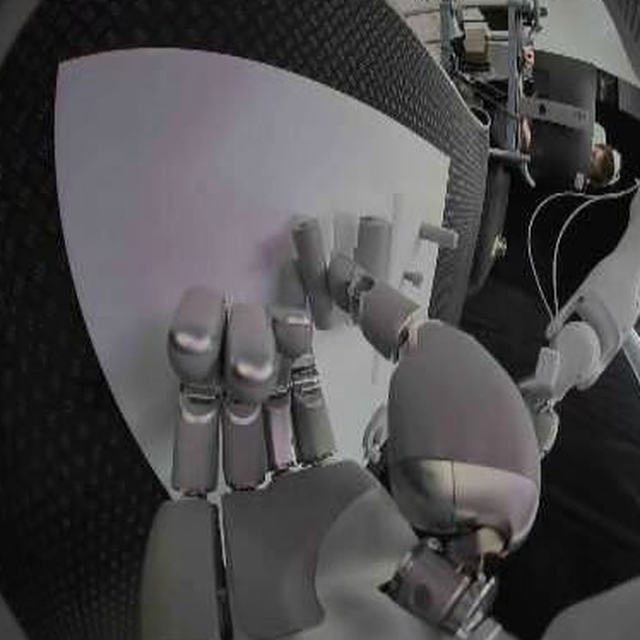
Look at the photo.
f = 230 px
**Question:** how far between the spot at pixel [394, 112] and the white task board @ [192, 177]
No need to be exact. Write numbers in words.
**Answer:** seven inches

**Question:** how far between the spot at pixel [168, 377] and the spot at pixel [226, 197]
No need to be exact. Write numbers in words.
**Answer:** three inches

**Question:** how far between the spot at pixel [276, 177] and the spot at pixel [139, 278]
No need to be exact. Write numbers in words.
**Answer:** three inches

**Question:** how far between the spot at pixel [248, 144] and the spot at pixel [180, 274]
No need to be exact. Write numbers in words.
**Answer:** two inches

**Question:** Which one is deeper in the image, the spot at pixel [276, 177] or the white task board @ [192, 177]?
**Answer:** the spot at pixel [276, 177]

